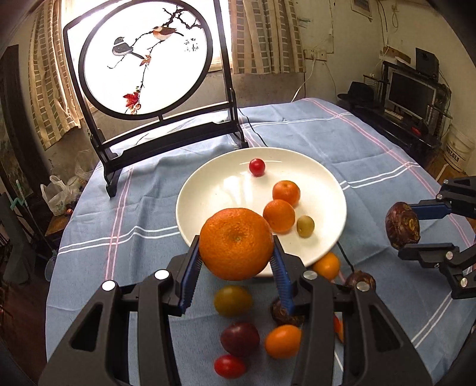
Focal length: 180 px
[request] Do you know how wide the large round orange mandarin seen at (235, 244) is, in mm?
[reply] ~42 mm
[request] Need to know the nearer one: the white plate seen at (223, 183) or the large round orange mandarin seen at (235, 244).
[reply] the large round orange mandarin
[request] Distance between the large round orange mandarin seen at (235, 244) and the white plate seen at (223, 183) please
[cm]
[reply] ~24.2 cm
